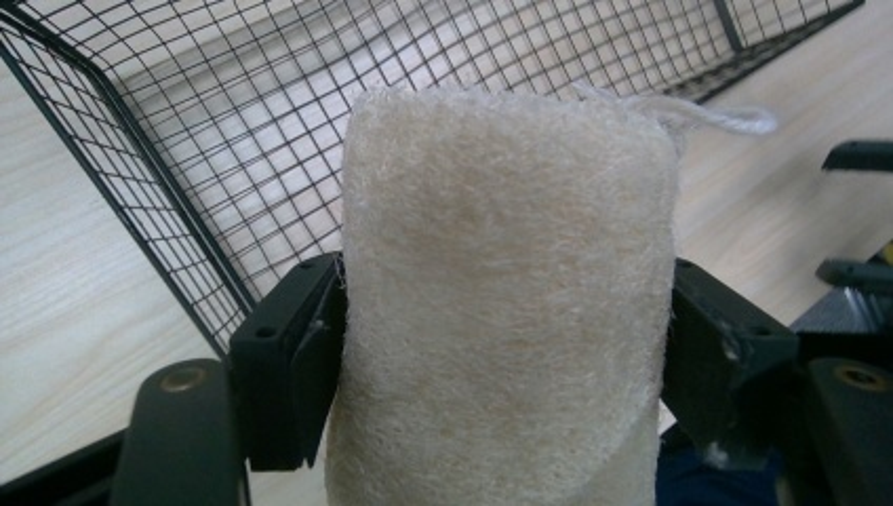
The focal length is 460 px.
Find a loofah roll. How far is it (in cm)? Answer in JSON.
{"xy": [510, 188], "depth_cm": 6.8}
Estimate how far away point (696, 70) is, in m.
0.310
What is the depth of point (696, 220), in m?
0.317
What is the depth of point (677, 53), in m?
0.305
